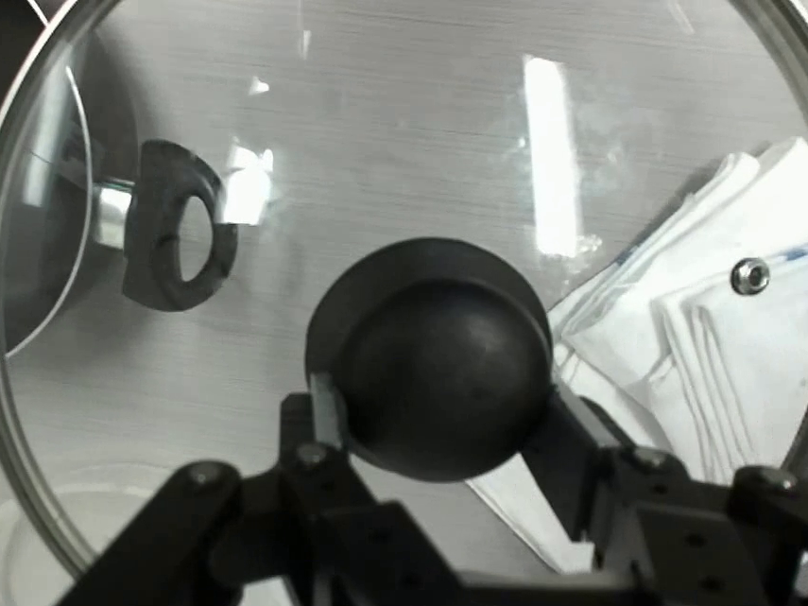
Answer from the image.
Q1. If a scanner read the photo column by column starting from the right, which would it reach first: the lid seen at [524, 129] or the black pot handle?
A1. the lid

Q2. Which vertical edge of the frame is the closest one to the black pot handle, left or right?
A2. left

